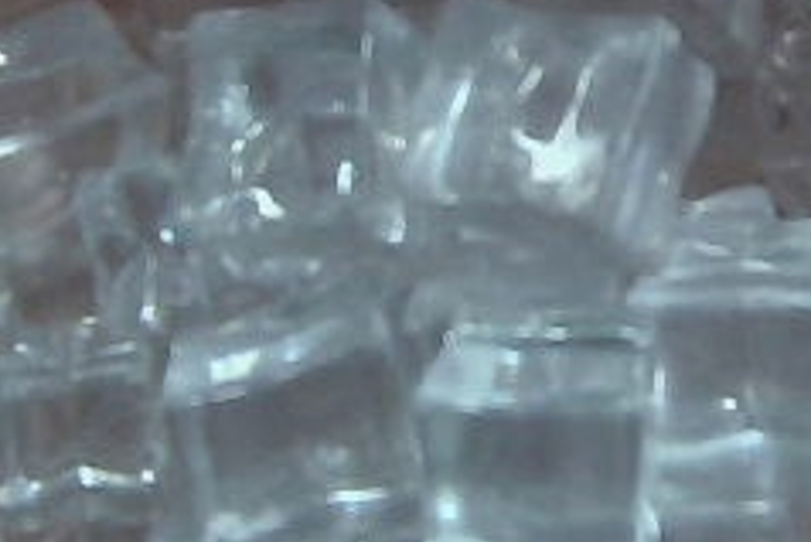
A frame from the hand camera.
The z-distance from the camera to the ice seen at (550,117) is 15.3cm.
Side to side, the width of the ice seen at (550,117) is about 2.8cm.
